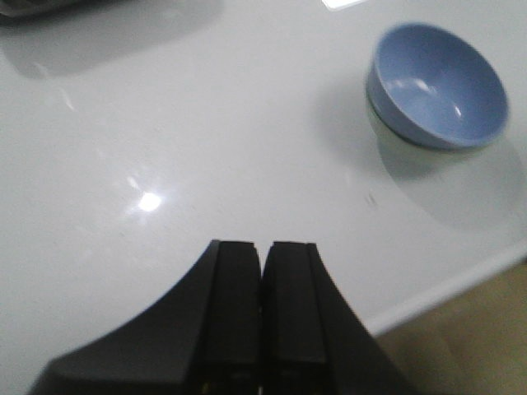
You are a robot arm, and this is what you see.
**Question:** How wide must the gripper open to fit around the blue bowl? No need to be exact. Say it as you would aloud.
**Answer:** Thirteen centimetres.

